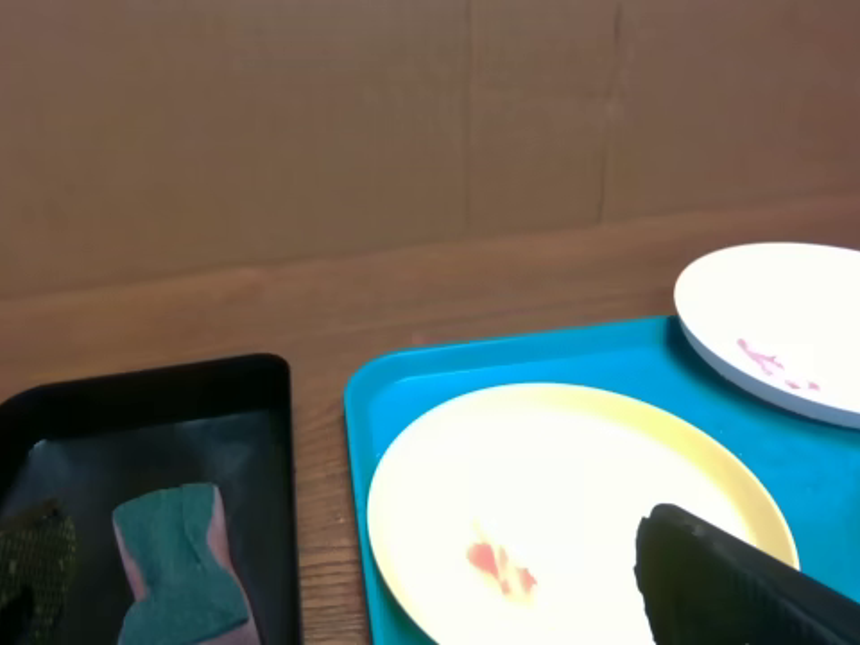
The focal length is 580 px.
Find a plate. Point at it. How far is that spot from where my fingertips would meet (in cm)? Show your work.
Where the fingertips would meet: pixel (351, 530), depth ≈ 9.5 cm
Plate: pixel (524, 475), depth ≈ 31.7 cm
Ahead = object depth - fingertip depth = 31.7 - 9.5 = 22.2 cm
Right of the fingertips ≈ 9.2 cm
Down from the fingertips ≈ 4.9 cm
Distance = sqrt(ahead^2 + right^2 + down^2) = sqrt(22.2^2 + 9.2^2 + 4.9^2) = 24.5 cm
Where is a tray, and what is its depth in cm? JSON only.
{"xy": [826, 466], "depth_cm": 30.2}
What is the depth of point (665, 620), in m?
0.088
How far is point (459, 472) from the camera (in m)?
0.324
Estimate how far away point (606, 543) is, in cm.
27.4
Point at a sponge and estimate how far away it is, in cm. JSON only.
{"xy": [189, 610], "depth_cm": 24.0}
